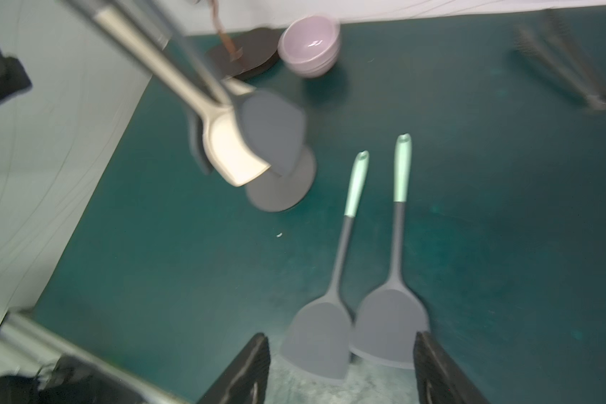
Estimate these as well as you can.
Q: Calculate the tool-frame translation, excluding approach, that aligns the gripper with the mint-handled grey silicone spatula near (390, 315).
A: Move 67 millimetres to the right and 168 millimetres down.
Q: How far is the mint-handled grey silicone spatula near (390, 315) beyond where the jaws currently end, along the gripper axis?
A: About 162 millimetres along the axis.
